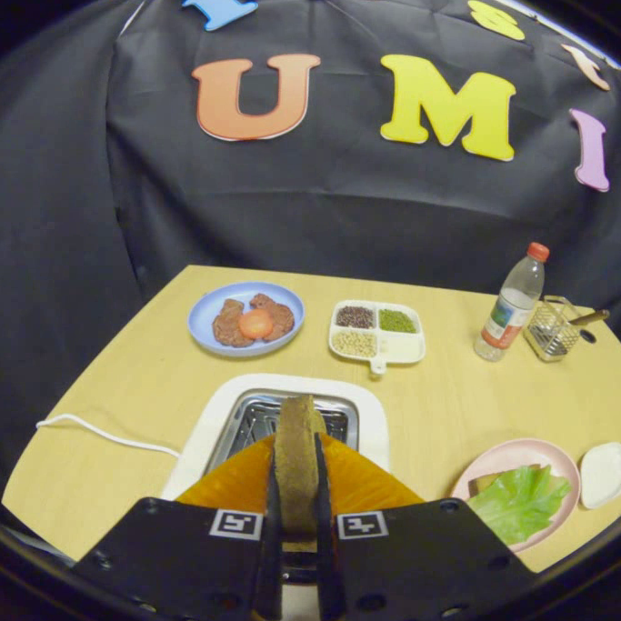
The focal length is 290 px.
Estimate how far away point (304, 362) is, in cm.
44.4
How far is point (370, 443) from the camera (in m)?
0.15
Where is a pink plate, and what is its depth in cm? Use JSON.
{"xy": [513, 452], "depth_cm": 26.4}
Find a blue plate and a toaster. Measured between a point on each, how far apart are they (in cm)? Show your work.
Blue plate: pixel (202, 315), depth: about 50.2 cm
Toaster: pixel (370, 411), depth: about 17.5 cm
Gap across the image: about 24.0 cm
Depth gap = 50.2 - 17.5 = 32.7 cm
Straight-line distance = sqrt(gap across the image^2 + depth gap^2) = sqrt(24.0^2 + 32.7^2) = 40.6 cm
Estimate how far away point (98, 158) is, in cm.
51.1
